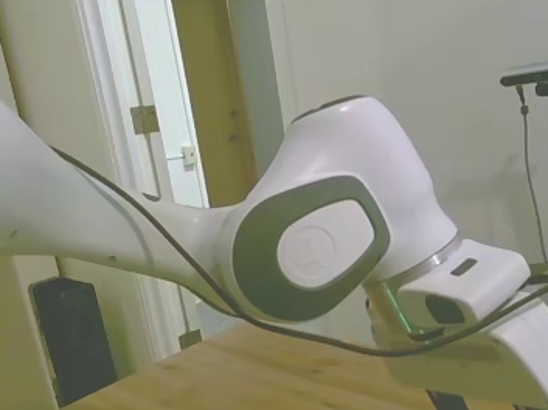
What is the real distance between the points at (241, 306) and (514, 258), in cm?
19.4
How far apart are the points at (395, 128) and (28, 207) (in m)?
0.250
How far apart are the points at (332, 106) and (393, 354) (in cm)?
23.8
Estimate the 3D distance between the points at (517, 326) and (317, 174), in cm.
16.8
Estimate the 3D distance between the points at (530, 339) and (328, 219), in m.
0.156
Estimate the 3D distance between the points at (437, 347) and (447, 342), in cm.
1.8
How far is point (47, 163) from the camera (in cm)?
39.5
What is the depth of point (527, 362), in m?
0.402
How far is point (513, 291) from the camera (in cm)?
41.5
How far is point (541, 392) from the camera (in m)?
0.410
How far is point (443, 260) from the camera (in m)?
0.444
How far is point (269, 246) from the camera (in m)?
0.384
